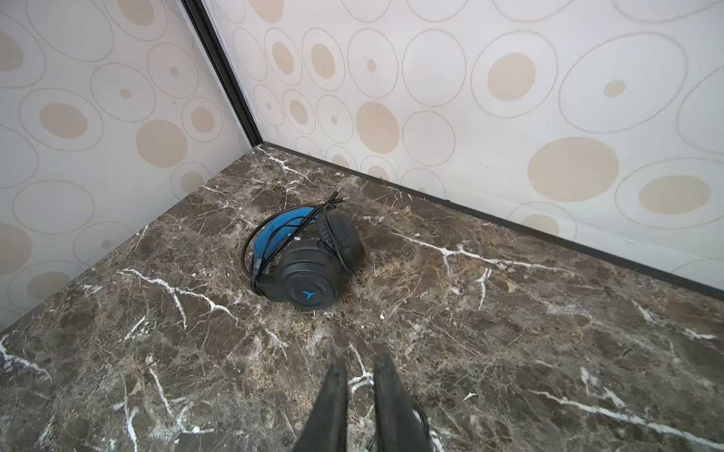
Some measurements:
How far am I from the black headphones, measured at the fingertips? Answer: roughly 24.3 cm
